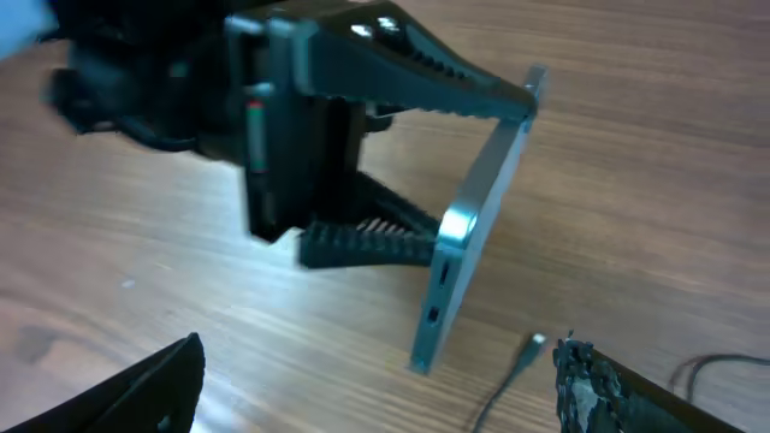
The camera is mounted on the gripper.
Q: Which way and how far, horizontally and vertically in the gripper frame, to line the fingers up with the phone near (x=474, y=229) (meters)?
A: Move 0.023 meters to the right and 0.028 meters up.
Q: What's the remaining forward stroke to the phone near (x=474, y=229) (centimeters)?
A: 1.5 centimeters.
